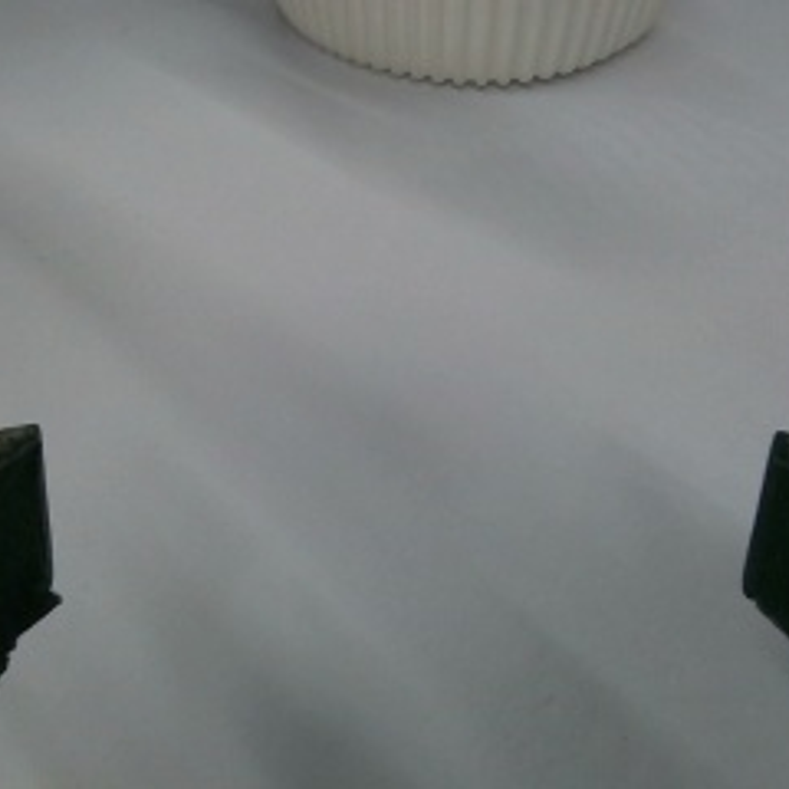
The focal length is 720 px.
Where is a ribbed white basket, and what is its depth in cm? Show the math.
Position in the image: (478, 41)
Endpoints: (317, 42), (632, 42)
Span in the image = 632 - 317 = 315 px
Actual span ≈ 10.5 cm
Depth = focal length * actual span / span in the image = 720 * 10.5 / 315 = 24.0 cm
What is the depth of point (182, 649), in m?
0.127
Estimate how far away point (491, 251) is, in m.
0.184
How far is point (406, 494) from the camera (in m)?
0.143
